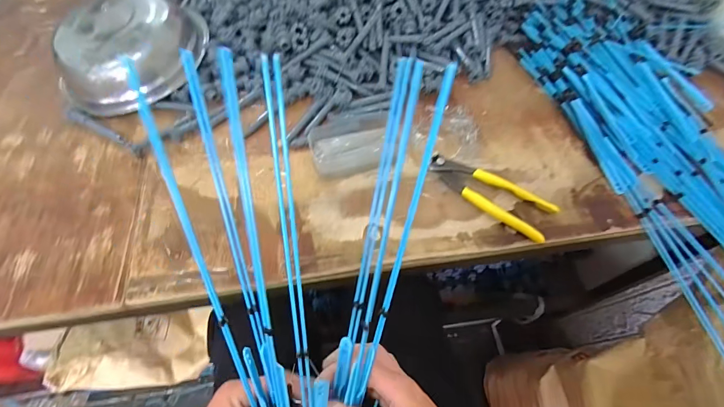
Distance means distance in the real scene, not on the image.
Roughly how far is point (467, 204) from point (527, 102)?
21.4cm

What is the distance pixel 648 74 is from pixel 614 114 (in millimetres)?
115

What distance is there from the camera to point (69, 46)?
1.596 feet

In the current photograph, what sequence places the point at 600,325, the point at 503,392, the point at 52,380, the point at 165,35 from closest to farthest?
the point at 165,35
the point at 52,380
the point at 503,392
the point at 600,325

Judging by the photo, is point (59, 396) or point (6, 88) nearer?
point (6, 88)

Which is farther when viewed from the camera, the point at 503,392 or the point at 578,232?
the point at 503,392

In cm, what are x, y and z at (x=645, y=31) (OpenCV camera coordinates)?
(48.7, -29.5, 60.8)

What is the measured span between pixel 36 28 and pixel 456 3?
719mm

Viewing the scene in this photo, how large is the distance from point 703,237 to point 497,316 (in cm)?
79.3

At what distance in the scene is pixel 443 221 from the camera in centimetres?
43.6

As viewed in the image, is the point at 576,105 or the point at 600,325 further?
the point at 600,325

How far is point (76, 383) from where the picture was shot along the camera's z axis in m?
0.648

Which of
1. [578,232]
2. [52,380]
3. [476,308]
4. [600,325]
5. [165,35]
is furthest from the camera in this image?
[476,308]

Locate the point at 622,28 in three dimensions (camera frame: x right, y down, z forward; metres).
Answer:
(0.431, -0.290, 0.586)

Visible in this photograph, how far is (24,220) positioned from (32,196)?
0.113ft

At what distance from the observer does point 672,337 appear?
54.6 centimetres

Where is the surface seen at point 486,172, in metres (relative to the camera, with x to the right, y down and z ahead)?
(0.160, -0.039, 0.455)

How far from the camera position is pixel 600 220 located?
43.8 cm

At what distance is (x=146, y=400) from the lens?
3.409 feet

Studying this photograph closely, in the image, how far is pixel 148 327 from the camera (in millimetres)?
728

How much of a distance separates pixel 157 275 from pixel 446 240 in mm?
330

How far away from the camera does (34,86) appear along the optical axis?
21.12 inches

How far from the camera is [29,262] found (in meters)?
0.397
